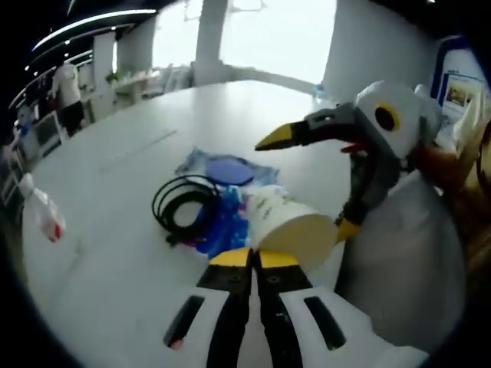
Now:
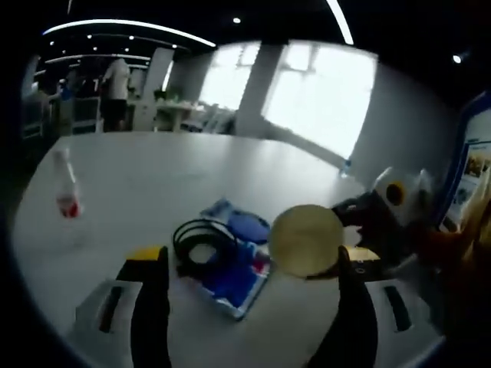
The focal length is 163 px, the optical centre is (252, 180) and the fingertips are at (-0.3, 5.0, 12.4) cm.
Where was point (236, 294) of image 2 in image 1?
[232, 247]
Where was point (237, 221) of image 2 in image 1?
[214, 167]
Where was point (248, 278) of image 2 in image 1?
[240, 225]
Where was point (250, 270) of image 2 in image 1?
[239, 216]
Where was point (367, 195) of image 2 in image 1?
[348, 109]
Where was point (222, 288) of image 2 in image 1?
[216, 245]
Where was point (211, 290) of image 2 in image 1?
[205, 252]
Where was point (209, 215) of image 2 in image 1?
[184, 171]
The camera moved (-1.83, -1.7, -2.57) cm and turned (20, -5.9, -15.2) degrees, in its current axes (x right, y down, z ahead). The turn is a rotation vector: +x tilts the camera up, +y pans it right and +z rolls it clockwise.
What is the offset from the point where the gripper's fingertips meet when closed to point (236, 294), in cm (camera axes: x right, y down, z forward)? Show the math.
Match in image 1: (232, 247)
Lens distortion: too large to triangulate
Depth by eye ~ 20.8 cm
Right of the camera ~ -2.4 cm
Down from the camera ~ 17.9 cm
From the fingertips = (right, down, depth) - fingertips = (-2.4, 17.9, 20.8) - (-0.3, 5.0, 12.4) = (-2.1, 12.9, 8.4) cm
Between the fingers? no
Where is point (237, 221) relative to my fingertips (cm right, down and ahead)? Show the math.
Match in image 1: (214, 167)
Lens distortion: small
With the camera's turn undone = (214, 167) rotated by (-20, 5.9, 15.2) degrees = (228, 217)
Disparity in x = 228 - 237 = -9 px, too small to triangulate
Depth by eye ~ 38.0 cm
Right of the camera ~ -3.5 cm
Down from the camera ~ 9.8 cm
From the fingertips = (right, down, depth) - fingertips = (-3.5, 9.8, 38.0) - (-0.3, 5.0, 12.4) = (-3.2, 4.8, 25.6) cm
Between the fingers? no
